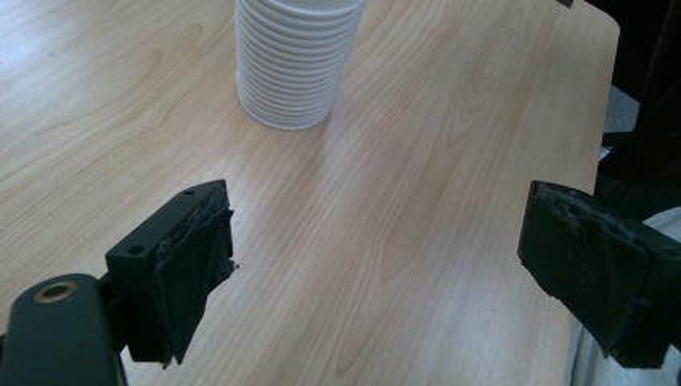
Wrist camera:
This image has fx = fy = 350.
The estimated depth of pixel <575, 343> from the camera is 230 millimeters.
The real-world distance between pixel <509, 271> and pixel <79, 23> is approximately 355 millimeters.
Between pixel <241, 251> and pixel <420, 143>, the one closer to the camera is pixel <241, 251>.
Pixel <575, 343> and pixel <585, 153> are 174 millimeters apart.
